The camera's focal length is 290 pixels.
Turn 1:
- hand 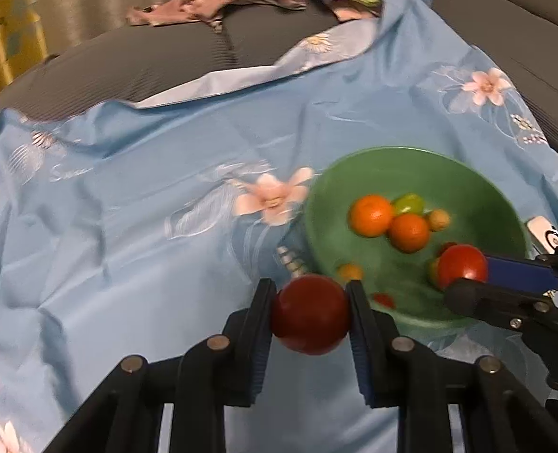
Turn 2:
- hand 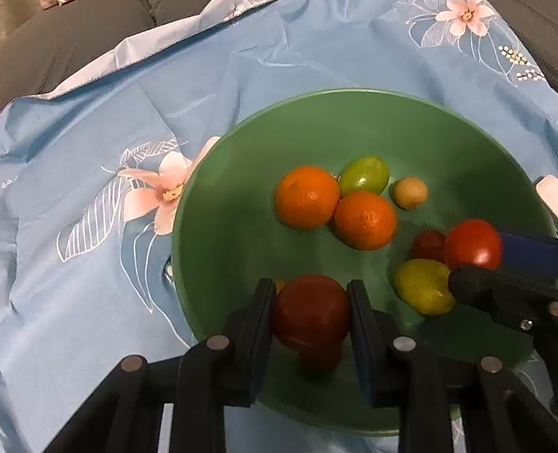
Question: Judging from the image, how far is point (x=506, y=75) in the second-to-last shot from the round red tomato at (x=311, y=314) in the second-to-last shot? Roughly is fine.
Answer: ~73 cm

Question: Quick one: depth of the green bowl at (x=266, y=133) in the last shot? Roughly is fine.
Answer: It's 19 cm away.

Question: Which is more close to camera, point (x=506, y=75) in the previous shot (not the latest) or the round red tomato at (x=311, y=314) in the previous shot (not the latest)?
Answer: I'd say the round red tomato at (x=311, y=314) in the previous shot (not the latest).

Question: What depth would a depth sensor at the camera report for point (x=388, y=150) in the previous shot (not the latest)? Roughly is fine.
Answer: 29 cm, roughly.

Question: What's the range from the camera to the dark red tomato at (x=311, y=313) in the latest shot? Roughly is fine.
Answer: That's 10 cm.

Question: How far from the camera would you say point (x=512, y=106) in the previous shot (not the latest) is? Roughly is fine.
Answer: Its depth is about 42 cm.

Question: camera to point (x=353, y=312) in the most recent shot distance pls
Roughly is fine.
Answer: Somewhere near 10 cm.

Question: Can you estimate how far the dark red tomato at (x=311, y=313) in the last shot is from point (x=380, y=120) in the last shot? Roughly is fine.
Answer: Somewhere around 16 cm.

